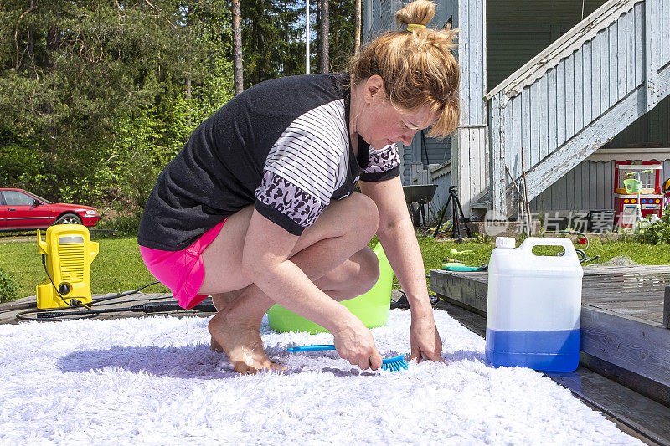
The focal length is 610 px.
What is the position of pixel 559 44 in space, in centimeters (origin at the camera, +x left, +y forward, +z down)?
(-264, 712, -209)

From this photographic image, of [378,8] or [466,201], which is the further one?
[378,8]

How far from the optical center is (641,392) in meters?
1.62

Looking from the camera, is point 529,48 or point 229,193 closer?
point 229,193

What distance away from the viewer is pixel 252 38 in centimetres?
2356

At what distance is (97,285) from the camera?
543 centimetres

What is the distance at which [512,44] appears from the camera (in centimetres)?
1192

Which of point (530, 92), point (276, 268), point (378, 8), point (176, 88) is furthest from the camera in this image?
point (176, 88)

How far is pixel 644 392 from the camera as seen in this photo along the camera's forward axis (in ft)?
5.27

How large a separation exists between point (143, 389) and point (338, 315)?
0.58 m

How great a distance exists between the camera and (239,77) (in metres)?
14.7

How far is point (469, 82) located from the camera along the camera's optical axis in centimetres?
773

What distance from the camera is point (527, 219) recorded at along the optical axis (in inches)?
273

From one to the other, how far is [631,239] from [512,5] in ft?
17.4

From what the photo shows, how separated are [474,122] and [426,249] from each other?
203 centimetres

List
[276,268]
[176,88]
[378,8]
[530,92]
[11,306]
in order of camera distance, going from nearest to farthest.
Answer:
1. [276,268]
2. [11,306]
3. [530,92]
4. [378,8]
5. [176,88]

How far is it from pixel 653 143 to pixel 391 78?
1031 centimetres

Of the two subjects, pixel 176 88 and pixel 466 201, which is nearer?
pixel 466 201

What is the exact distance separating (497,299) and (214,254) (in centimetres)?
86

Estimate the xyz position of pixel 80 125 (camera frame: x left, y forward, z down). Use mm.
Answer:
(7049, 16828, -2718)

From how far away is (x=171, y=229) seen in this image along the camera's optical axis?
1.76 metres

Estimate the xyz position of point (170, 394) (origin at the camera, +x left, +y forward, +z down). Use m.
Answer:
(0.44, 1.62, 0.46)

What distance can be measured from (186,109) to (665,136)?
1258cm
